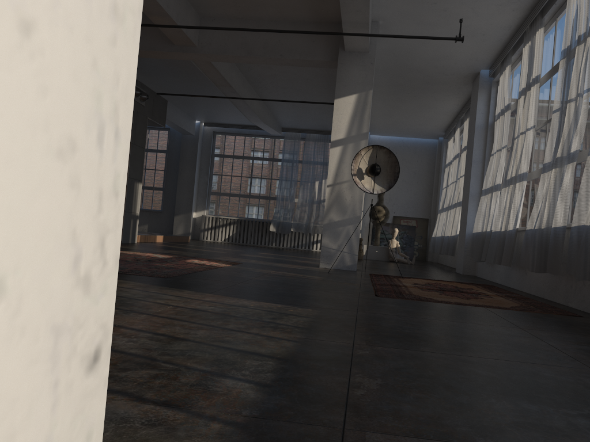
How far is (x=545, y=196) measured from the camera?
230 inches

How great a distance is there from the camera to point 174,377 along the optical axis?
1650mm

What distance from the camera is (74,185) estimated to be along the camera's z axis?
1.06ft

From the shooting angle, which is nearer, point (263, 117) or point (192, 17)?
point (192, 17)

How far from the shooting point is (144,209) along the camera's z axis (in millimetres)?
17620

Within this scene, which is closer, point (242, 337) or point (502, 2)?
point (242, 337)

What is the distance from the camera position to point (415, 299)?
4.62 m

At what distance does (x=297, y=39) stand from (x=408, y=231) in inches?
373

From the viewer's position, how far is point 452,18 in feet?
25.3

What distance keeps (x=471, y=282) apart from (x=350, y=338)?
18.7 feet

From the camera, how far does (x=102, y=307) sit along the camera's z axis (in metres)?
0.37

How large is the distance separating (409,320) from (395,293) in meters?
1.60

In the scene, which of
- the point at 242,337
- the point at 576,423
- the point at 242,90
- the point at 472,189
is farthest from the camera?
the point at 242,90

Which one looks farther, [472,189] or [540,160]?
[472,189]

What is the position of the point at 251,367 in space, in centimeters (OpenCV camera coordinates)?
(-24, 49, 186)

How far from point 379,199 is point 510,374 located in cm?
1181

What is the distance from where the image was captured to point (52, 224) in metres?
0.30

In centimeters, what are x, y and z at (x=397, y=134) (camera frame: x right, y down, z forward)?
(261, -313, 1642)

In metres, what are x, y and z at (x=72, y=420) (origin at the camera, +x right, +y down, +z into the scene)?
(-0.17, 0.13, 0.35)

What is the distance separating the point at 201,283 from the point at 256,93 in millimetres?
9439

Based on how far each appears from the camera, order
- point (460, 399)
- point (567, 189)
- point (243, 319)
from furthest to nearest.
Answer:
point (567, 189)
point (243, 319)
point (460, 399)

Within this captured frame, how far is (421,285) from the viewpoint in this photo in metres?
6.19

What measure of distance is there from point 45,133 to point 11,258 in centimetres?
7
